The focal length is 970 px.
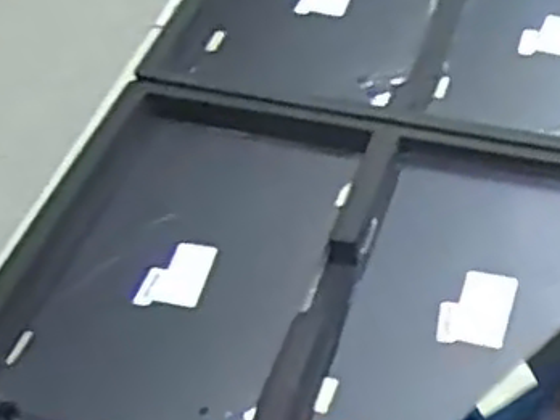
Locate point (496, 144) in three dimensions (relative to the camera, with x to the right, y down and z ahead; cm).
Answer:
(15.9, -4.9, 69.8)

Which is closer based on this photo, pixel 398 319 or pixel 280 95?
pixel 398 319

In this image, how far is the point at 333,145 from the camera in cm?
71.2

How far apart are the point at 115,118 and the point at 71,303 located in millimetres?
161

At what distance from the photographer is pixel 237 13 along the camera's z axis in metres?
0.823

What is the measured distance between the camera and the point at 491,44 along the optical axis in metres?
0.765

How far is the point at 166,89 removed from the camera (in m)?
0.749

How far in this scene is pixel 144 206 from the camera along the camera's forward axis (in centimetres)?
69.4

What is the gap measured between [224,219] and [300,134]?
0.290 feet

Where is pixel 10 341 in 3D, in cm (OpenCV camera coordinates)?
(-16.6, 8.3, 65.5)

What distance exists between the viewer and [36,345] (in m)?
0.652

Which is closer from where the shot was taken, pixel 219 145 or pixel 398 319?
pixel 398 319

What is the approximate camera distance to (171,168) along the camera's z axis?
2.354 feet

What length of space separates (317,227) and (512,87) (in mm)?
204

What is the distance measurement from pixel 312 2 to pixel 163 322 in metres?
0.317

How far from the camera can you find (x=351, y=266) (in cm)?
65.4

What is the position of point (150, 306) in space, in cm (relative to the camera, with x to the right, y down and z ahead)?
(-8.1, 6.3, 66.0)

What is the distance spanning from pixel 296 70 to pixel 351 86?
4.5cm

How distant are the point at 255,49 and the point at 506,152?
0.233m

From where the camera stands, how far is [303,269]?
64.8cm
